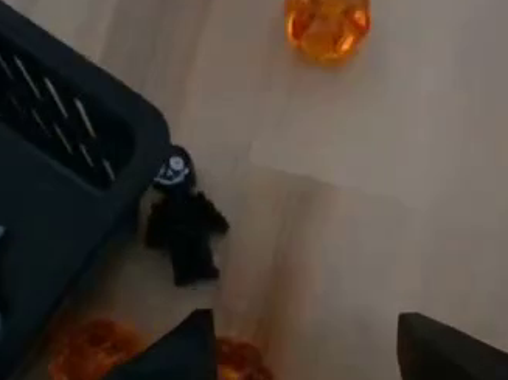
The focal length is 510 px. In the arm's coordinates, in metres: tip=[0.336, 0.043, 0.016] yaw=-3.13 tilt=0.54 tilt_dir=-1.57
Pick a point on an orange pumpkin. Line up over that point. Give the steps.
Orange pumpkin: at (327, 16)
Spot straight below the gripper: (314, 341)
Error right in the picture ≈ 0.004 m
Error up in the picture ≈ 0.087 m
Picture right, in the arm's axes = (cos(yaw), sin(yaw)) = (cos(-3.13), sin(-3.13)) = (-1.000, -0.012)
Picture up, in the arm's axes = (-sin(yaw), cos(yaw)) = (0.012, -1.000)
Move = error right × picture right + error up × picture up = 0.004 × (-1.000, -0.012) + 0.087 × (0.012, -1.000) = (-0.003, -0.087) m
Goal = tip + move = (0.336, 0.043) + (-0.003, -0.087) = (0.333, -0.044) m
Length of the move = √((-0.003)² + (-0.087)²) = 0.087 m
Lined up to begin with (within 0.02 m)? 0.087 ≥ 0.02, so no
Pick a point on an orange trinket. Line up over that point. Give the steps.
Orange trinket: at (243, 377)
Spot straight below the gripper: (314, 341)
Error right in the picture ≈ -0.018 m
Error up in the picture ≈ -0.009 m
Picture right, in the arm's axes = (cos(yaw), sin(yaw)) = (cos(-3.13), sin(-3.13)) = (-1.000, -0.012)
Picture up, in the arm's axes = (-sin(yaw), cos(yaw)) = (0.012, -1.000)
Move = error right × picture right + error up × picture up = -0.018 × (-1.000, -0.012) + (-0.009) × (0.012, -1.000) = (0.018, 0.009) m
Goal = tip + move = (0.336, 0.043) + (0.018, 0.009) = (0.354, 0.052) m
Length of the move = √(0.018² + 0.009²) = 0.02012 m
Lined up to begin with (within 0.02 m)? 0.02012 ≥ 0.02, so no
